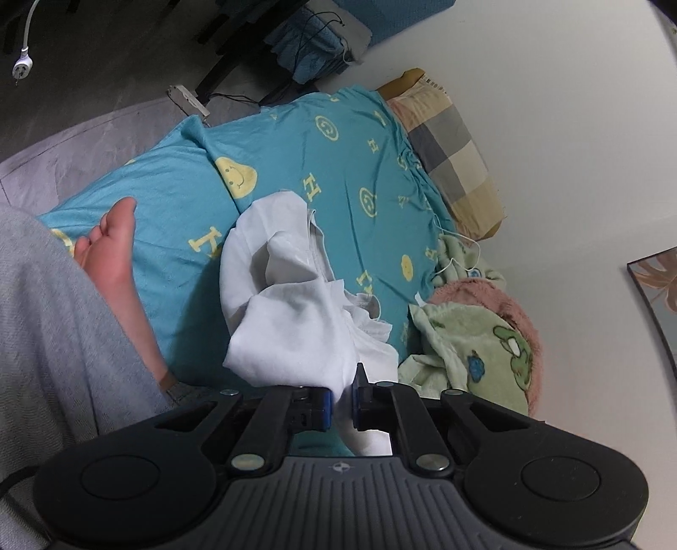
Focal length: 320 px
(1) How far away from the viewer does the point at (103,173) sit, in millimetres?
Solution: 586 mm
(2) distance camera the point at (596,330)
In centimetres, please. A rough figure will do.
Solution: 95 cm
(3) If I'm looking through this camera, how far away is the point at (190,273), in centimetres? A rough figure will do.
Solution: 33 cm
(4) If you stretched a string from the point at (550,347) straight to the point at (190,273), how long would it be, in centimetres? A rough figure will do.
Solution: 126 cm
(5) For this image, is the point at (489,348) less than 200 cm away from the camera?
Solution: Yep
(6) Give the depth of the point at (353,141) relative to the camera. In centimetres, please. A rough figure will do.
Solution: 75 cm
